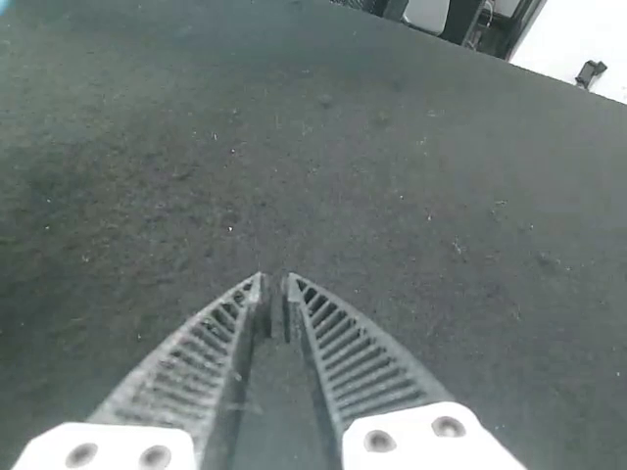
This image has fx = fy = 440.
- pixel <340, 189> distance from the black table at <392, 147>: 6 cm
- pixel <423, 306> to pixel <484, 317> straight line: 4 cm
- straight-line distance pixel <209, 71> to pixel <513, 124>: 26 cm
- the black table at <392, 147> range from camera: 34 cm
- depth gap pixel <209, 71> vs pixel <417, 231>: 7 cm
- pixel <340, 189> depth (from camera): 30 cm
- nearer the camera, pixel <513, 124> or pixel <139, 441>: Pixel <139, 441>
